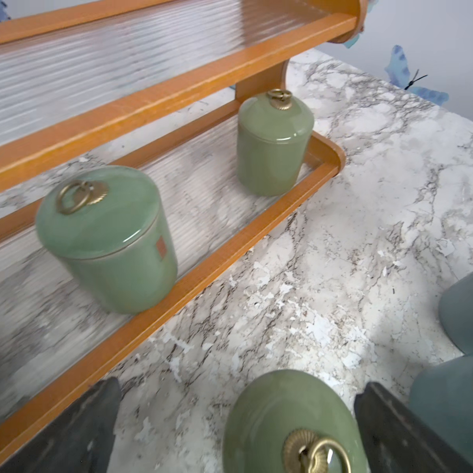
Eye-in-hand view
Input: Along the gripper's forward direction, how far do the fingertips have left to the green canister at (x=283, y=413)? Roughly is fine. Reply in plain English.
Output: The green canister at (x=283, y=413) lies ahead of the gripper tips, along the gripper axis, by 1 inch.
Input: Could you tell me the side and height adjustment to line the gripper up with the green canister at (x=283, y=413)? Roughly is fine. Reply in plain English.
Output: Aiming the tool tip at the green canister at (x=283, y=413) without moving forward requires 1 inch to the right and 2 inches down.
